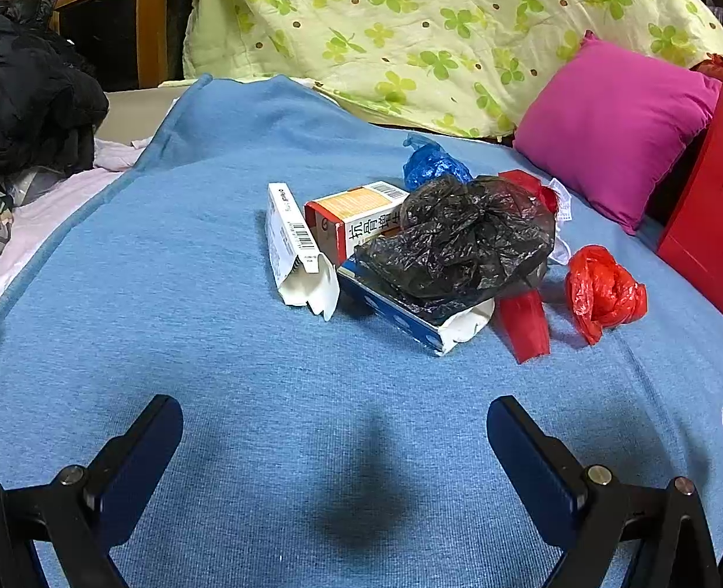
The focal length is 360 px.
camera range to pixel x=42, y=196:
353 mm
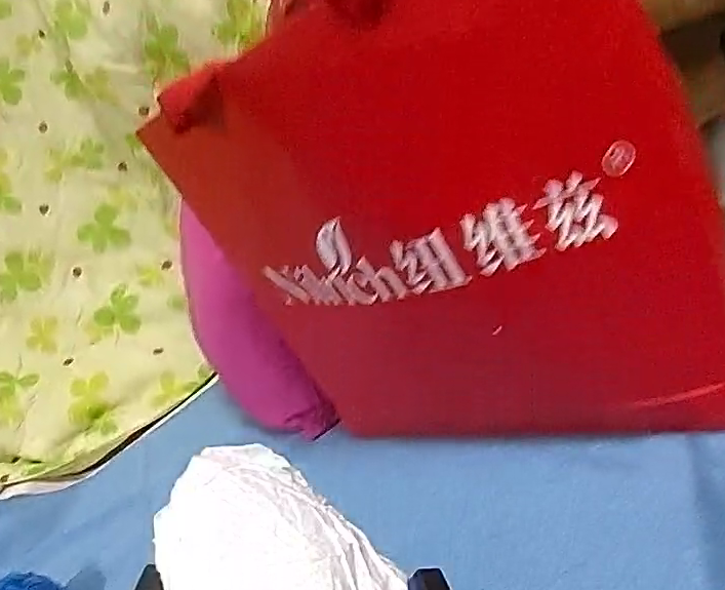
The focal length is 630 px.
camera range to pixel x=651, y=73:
264 mm
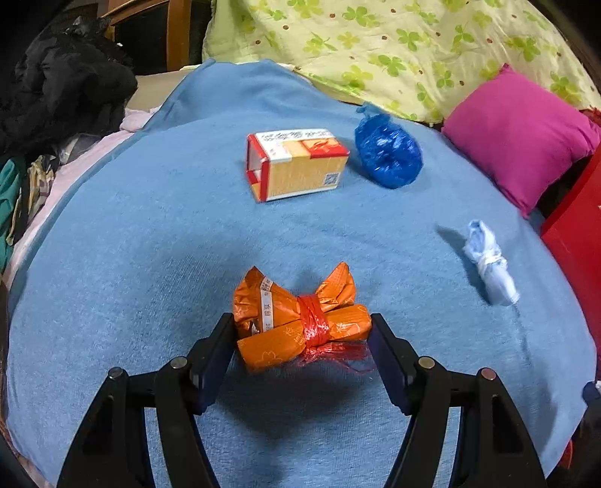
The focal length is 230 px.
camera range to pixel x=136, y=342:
105 mm
